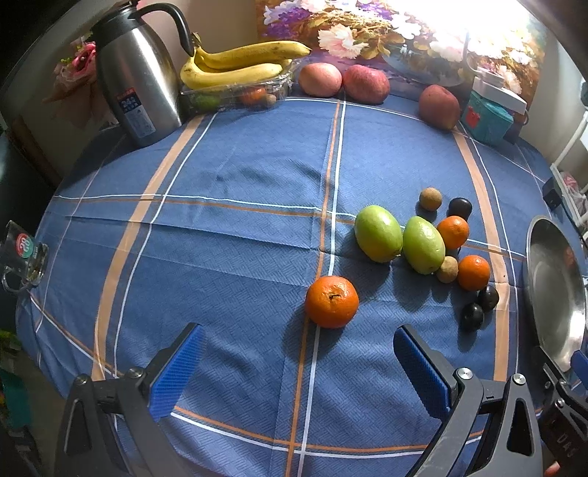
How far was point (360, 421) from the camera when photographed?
14.0 centimetres

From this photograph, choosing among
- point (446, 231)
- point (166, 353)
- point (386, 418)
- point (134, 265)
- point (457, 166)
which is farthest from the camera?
point (457, 166)

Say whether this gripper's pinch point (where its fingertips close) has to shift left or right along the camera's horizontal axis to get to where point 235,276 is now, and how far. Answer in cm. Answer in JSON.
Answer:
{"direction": "left", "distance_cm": 5.4}

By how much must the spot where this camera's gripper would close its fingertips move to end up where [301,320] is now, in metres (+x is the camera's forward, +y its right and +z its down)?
(0.046, 0.004, 0.016)

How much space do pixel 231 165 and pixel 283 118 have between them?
0.113m

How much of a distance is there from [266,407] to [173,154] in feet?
1.085

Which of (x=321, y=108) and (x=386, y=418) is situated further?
(x=321, y=108)

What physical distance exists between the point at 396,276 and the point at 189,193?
0.237 m

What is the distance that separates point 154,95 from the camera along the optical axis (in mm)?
224

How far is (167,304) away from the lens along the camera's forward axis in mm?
183

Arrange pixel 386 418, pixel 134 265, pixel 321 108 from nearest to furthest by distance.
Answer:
pixel 386 418, pixel 134 265, pixel 321 108

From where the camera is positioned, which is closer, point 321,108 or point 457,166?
point 457,166

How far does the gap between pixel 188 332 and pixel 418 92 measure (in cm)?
49.7

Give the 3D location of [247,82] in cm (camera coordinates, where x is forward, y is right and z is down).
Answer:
(25.0, -7.4, -25.8)

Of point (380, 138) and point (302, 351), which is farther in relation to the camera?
point (380, 138)

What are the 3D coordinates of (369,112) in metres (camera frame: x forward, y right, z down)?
(0.285, 0.113, -0.228)

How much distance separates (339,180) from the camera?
0.753 feet

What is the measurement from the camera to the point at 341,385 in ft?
0.509

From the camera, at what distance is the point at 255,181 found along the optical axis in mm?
233

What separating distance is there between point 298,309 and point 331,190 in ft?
0.408

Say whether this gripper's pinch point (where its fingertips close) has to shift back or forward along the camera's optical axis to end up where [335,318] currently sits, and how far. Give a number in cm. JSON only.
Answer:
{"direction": "forward", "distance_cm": 2.1}

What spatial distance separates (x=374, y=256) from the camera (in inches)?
6.96

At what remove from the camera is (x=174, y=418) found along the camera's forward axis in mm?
140

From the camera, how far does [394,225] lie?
17.3 cm

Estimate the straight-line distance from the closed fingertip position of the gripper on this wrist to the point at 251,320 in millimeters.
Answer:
62

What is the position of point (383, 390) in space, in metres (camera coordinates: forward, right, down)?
(0.149, 0.069, 0.107)

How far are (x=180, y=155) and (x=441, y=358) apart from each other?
13.69 inches
